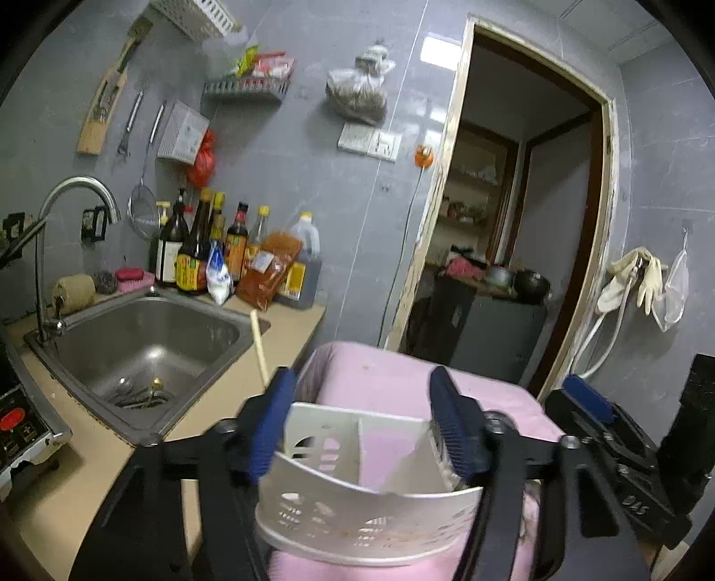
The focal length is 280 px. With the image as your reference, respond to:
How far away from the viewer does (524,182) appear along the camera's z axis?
5.415 feet

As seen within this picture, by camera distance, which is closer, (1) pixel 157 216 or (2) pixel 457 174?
(1) pixel 157 216

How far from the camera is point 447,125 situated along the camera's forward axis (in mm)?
675

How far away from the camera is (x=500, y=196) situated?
1.831 m

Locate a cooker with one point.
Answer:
[23,429]

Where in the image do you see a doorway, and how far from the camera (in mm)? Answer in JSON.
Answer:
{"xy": [514, 246], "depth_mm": 1741}

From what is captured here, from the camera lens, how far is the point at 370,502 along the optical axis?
0.123 metres

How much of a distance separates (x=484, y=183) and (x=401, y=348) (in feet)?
4.736

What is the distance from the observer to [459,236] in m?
2.025

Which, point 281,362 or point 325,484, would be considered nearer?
point 325,484

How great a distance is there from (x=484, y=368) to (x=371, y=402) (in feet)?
3.485

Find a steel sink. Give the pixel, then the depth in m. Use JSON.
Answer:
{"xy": [143, 353], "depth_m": 0.501}

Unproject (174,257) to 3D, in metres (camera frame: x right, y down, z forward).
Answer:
(-0.463, -0.110, 0.570)

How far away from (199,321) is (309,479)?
53.9 cm

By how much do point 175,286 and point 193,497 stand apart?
587mm

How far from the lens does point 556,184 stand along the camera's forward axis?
4.091 ft

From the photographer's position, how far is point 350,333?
83.4 cm

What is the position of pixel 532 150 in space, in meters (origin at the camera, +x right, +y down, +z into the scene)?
(1.321, -1.155, 1.550)

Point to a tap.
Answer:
(41, 268)

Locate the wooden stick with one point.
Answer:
[259,349]

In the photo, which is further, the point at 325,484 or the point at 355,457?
the point at 355,457

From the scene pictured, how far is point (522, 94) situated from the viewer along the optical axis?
1.244m
